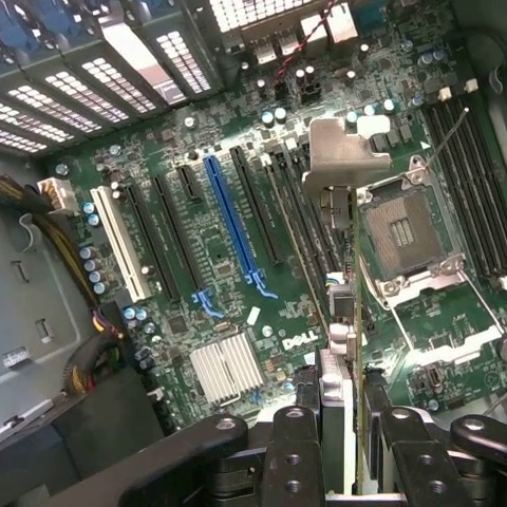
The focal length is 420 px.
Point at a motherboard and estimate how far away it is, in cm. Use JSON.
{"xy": [204, 237], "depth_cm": 30.9}
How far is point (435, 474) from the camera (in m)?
0.079
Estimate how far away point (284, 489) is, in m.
0.074
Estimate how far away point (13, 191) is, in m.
0.238
